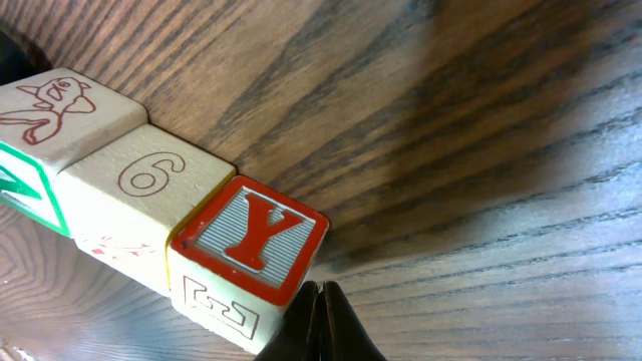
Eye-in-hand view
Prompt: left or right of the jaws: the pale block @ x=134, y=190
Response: Left, no doubt.

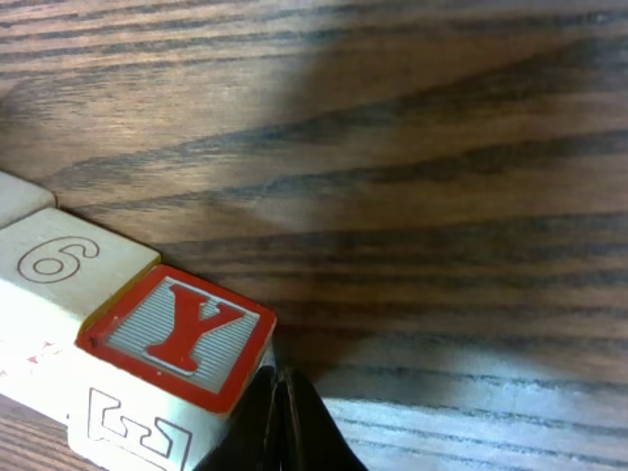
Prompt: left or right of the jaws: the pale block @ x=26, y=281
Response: Left, no doubt.

